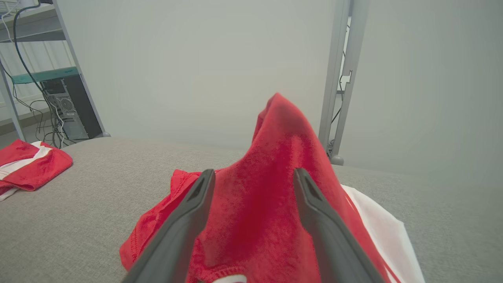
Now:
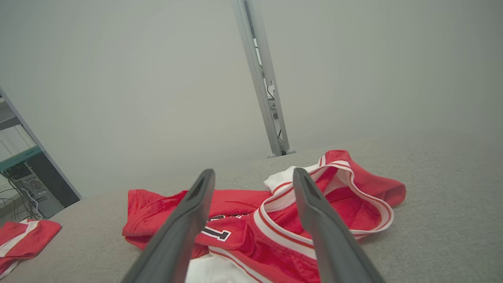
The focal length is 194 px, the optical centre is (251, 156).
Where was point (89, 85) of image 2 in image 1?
[142, 15]
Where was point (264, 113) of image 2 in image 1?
[326, 103]
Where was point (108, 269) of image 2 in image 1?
[107, 250]
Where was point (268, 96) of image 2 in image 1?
[338, 88]
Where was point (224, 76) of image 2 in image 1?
[296, 49]
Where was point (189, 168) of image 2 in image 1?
[220, 140]
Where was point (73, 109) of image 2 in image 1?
[120, 37]
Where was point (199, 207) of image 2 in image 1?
on the gripper
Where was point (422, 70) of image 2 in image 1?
out of view
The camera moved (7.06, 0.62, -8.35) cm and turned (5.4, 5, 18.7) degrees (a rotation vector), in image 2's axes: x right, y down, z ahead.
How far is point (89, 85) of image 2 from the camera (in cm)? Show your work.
In image 1: (142, 15)
Lens distortion: small
With the camera's turn undone = (142, 15) rotated by (-5.4, -5, -18.7) degrees = (88, 77)
Shift in y = 77 - 85 = -8 px, too small to triangulate
Depth ≈ 66.5 cm
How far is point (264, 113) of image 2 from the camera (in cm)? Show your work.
In image 1: (326, 103)
Lens distortion: small
With the camera's turn undone = (326, 103) rotated by (-5.4, -5, -18.7) degrees = (289, 106)
Shift in x = 289 - 264 = 25 px
Pixels from centre = 289 - 251 = 38 px
Depth = (focal length * move right - pixels from centre * move ahead) / shift = (194 * 7.06 - 38 * (-8.35)) / 25 = (1369.64 - (-317.3)) / 25 = 1686.94 / 25 = 67.5 cm
